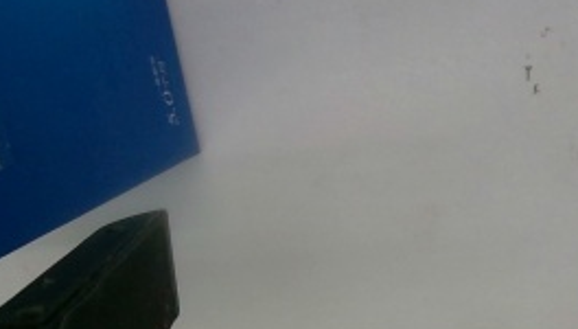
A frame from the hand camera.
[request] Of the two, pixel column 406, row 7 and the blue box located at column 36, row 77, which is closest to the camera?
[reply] The blue box located at column 36, row 77.
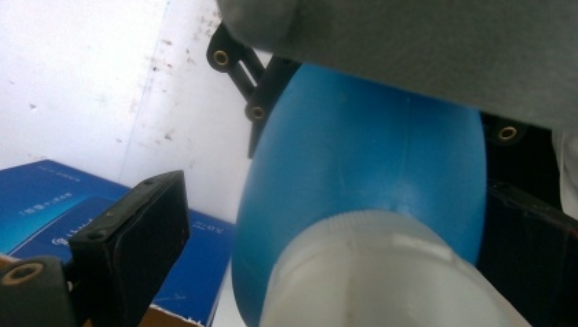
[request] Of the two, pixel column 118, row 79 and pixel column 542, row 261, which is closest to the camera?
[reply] Pixel column 542, row 261.
